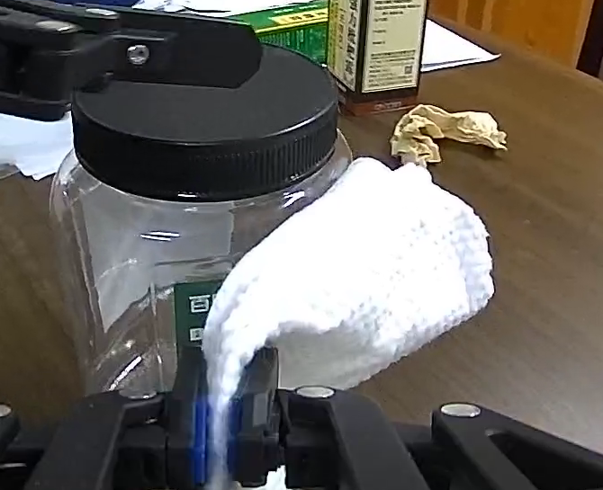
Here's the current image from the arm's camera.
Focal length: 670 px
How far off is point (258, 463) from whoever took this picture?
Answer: About 4.1 inches.
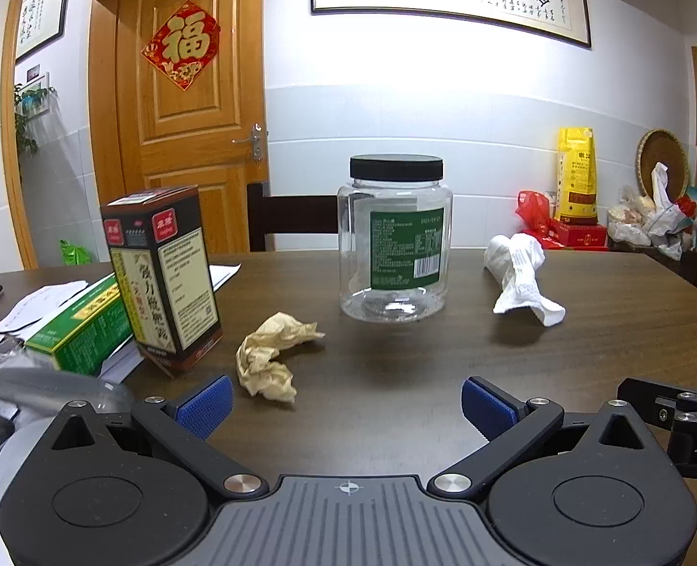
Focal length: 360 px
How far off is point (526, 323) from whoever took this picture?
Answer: About 14.0 inches.
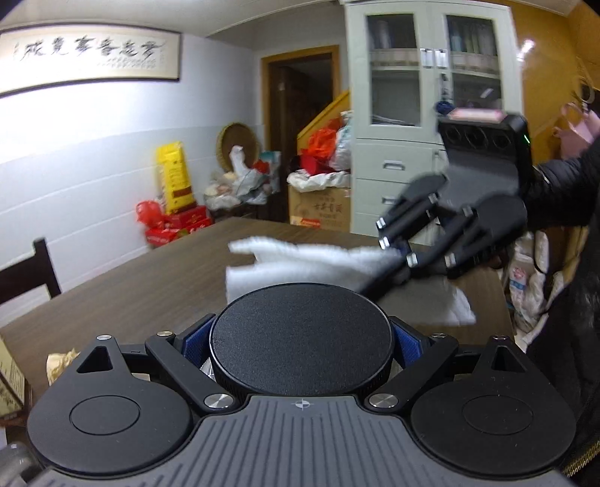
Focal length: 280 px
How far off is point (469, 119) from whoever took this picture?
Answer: About 7.5 inches.
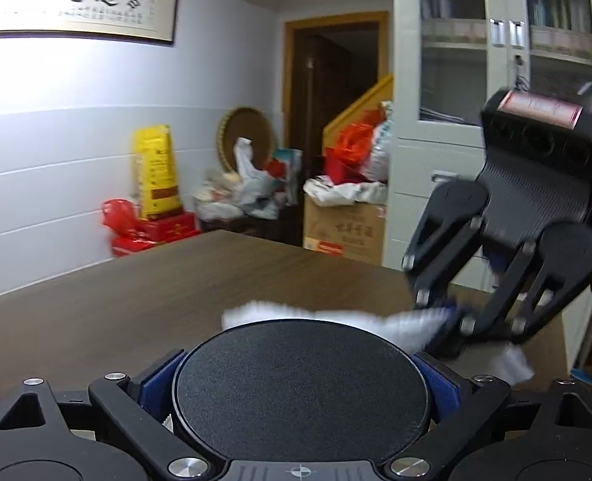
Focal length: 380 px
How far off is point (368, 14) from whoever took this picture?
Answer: About 96.6 inches.
